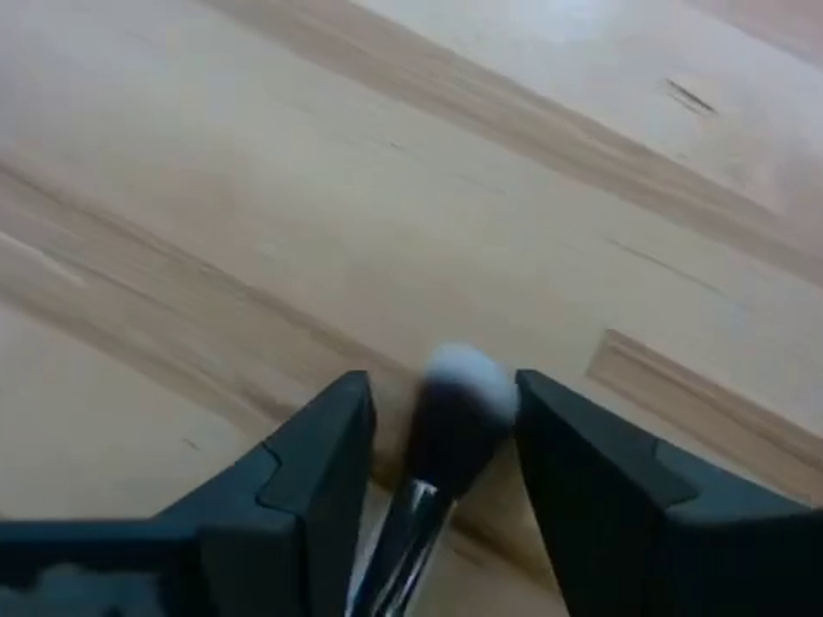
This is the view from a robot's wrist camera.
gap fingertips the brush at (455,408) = 5 millimetres
